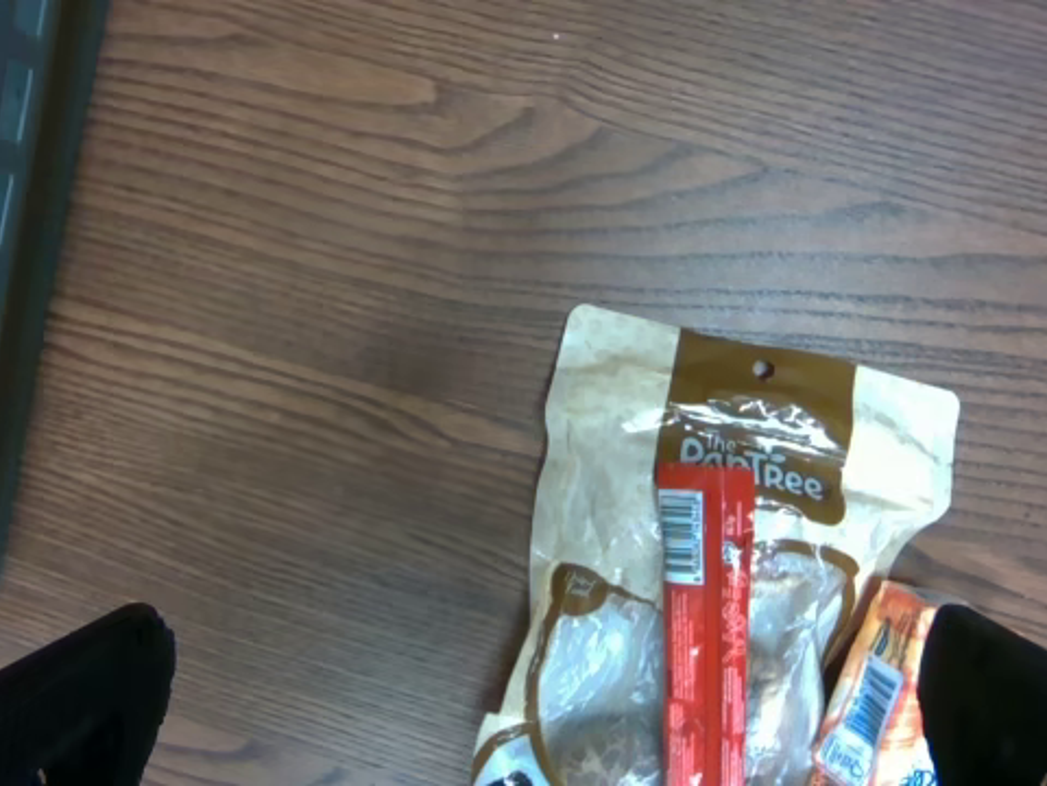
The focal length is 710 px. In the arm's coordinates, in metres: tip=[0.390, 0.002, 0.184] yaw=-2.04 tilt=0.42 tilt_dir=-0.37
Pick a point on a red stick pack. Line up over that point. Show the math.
Red stick pack: pixel (703, 492)
Spot straight below the gripper: (554, 464)
Error right in the image ≈ 0.052 m
Error up in the image ≈ -0.006 m
Image right, in the arm's axes = (cos(yaw), sin(yaw)) = (cos(-2.04), sin(-2.04)) = (-0.452, -0.892)
Image up, in the arm's axes = (-sin(yaw), cos(yaw)) = (0.892, -0.452)
Move = error right · image right + error up · image up = 0.052 · (-0.452, -0.892) + (-0.006) · (0.892, -0.452) = (-0.029, -0.044) m
Target = tip + move = (0.390, 0.002) + (-0.029, -0.044) = (0.361, -0.042) m
Length of the move = √((-0.029)² + (-0.044)²) = 0.053 m
Lined up before moving (within 0.02 m)? 0.053 ≥ 0.02, so no
